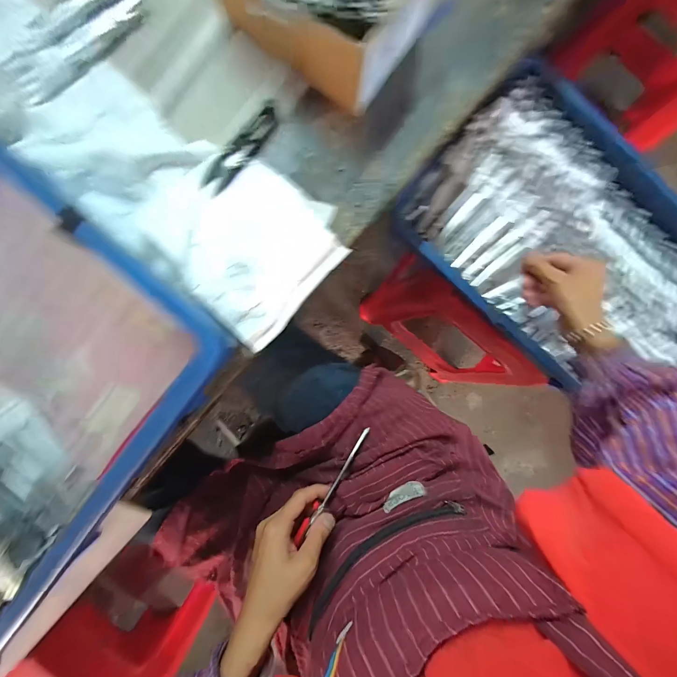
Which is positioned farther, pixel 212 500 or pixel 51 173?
pixel 212 500

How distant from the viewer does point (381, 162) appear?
0.946 feet

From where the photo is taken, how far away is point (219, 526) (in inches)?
15.09

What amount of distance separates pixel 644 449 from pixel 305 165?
40.9 centimetres

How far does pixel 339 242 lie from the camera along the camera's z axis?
0.289 m

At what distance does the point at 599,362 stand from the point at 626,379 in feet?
0.084

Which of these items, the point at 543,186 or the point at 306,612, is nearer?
the point at 306,612

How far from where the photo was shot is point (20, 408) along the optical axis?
25.2 cm

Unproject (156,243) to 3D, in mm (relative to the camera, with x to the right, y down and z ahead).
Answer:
(-156, -82, 260)

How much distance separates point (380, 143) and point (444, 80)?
0.090 m

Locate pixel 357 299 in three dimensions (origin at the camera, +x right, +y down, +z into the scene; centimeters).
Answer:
(5.8, -12.1, 92.6)

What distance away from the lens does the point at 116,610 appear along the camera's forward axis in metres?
0.819

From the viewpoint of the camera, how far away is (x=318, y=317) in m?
0.913

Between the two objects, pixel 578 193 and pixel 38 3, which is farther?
pixel 578 193

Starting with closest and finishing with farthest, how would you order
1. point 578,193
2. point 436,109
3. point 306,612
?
point 436,109, point 306,612, point 578,193

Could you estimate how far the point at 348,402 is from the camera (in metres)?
0.356

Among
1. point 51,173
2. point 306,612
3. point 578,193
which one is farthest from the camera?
point 578,193

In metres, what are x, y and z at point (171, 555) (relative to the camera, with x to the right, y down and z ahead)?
(-0.204, 0.265, 0.369)

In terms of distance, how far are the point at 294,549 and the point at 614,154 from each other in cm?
59.2

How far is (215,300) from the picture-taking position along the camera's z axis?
271 millimetres

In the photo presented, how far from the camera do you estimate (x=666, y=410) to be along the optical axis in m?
0.274

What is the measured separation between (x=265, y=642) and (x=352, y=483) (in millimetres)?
158

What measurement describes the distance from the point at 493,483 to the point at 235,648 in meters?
0.316
